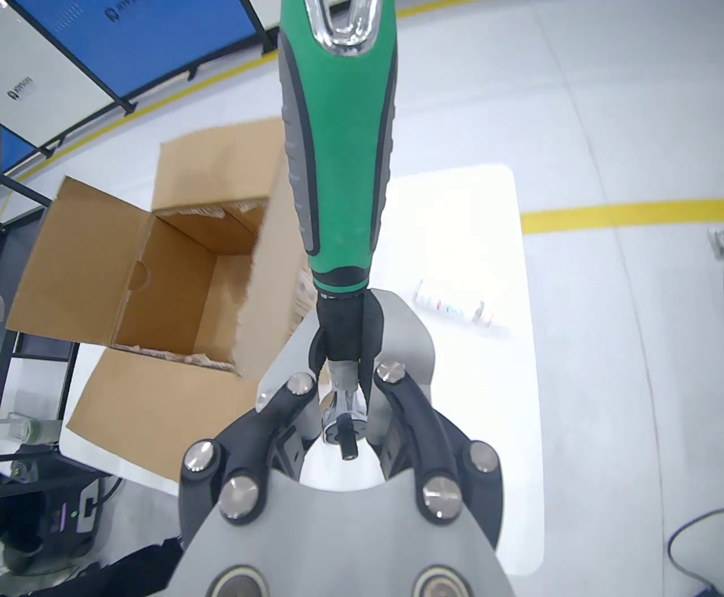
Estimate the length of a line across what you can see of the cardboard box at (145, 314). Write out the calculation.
True size ≈ 48.8 cm
Opposite edges: (75, 432), (261, 121)
Size in pixels = sqrt((261 - 75)^2 + (432 - 121)^2) = 362 px
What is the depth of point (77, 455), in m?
0.558
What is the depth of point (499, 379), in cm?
36.7
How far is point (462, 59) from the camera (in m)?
1.357
